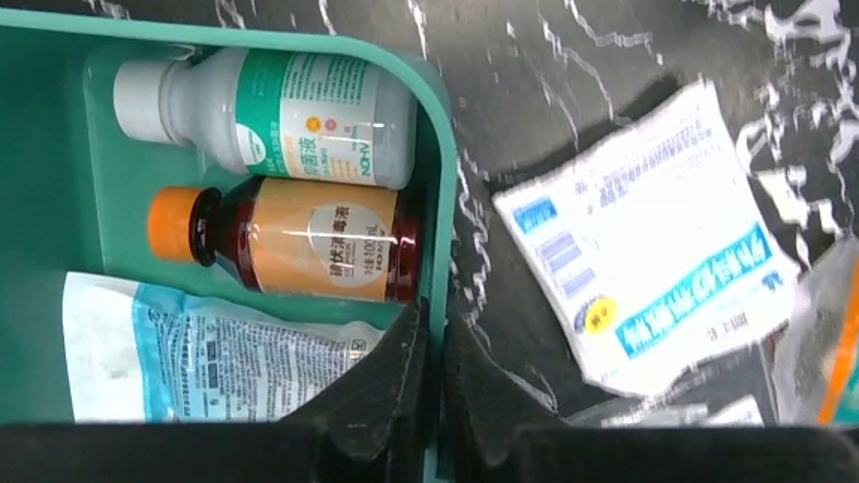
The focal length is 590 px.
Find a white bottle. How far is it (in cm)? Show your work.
Location: (328, 117)
Edge pixels: (114, 96), (415, 127)
Size in the image = √((415 − 114)² + (127 − 96)²) = 303 px
Real size ≈ 10.3 cm
Depth = focal length × real size ÷ size in the image = 590 × 10.3 ÷ 303 = 20.1 cm
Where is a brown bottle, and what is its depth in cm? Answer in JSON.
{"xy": [285, 235], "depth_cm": 20.2}
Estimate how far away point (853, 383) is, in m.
0.247
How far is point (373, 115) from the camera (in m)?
0.182
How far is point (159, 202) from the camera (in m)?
0.214
